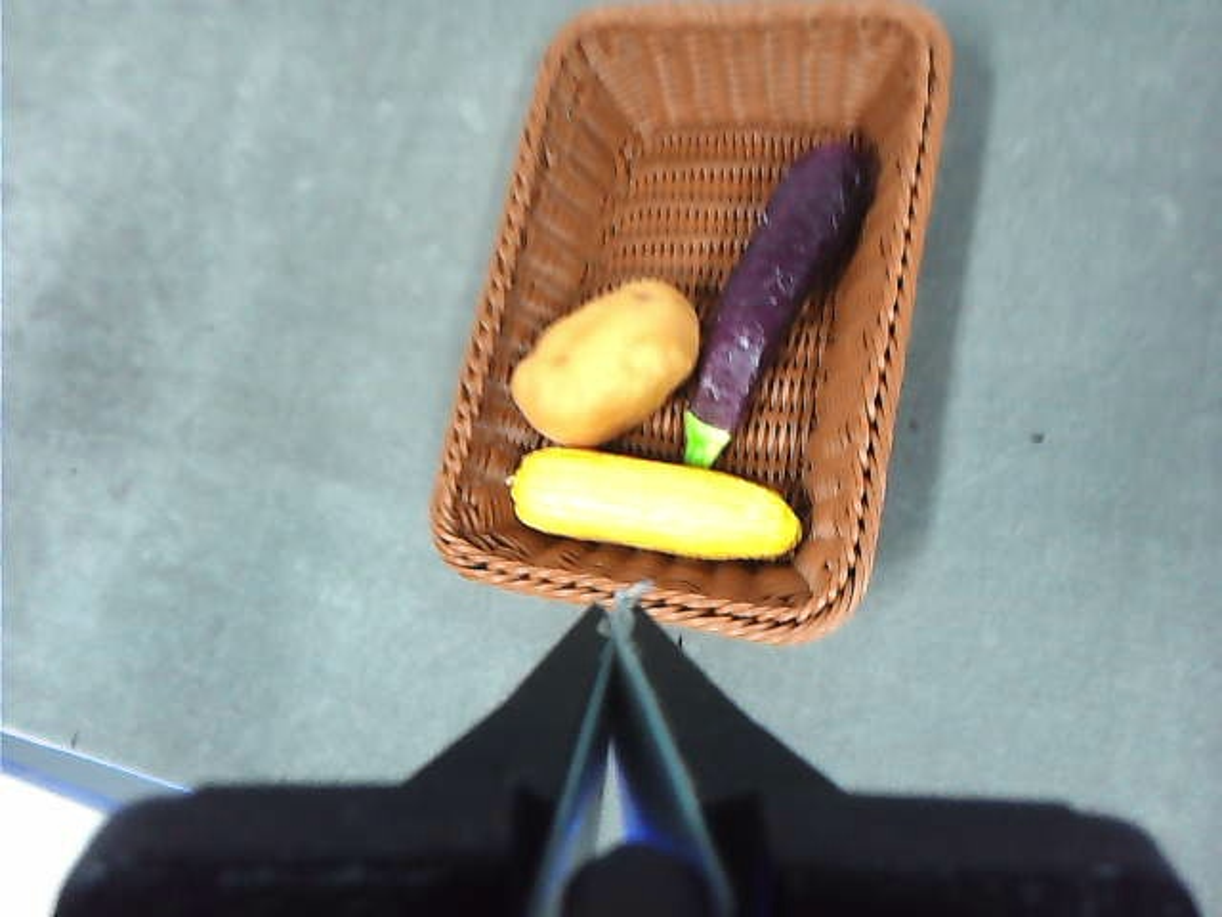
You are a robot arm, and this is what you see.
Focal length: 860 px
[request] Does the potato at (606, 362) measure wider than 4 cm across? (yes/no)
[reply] yes
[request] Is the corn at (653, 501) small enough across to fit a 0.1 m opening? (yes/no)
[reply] yes
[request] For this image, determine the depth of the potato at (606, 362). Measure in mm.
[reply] 381 mm
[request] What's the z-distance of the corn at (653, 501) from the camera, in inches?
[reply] 15.0 in
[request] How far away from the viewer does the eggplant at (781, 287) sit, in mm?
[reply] 396 mm
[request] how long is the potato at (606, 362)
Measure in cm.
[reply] 9.2 cm
